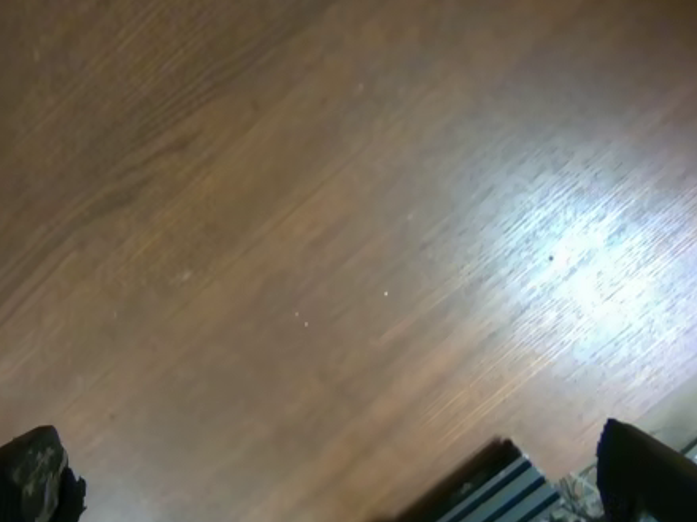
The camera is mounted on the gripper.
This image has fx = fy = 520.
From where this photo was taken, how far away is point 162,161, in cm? 31.7
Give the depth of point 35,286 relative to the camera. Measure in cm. 32.5
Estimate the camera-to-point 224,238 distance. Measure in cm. 33.5
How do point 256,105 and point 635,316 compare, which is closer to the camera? point 256,105
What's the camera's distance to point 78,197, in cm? 31.5
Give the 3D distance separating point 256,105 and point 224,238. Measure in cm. 8.7
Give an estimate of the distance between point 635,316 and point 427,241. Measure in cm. 17.0
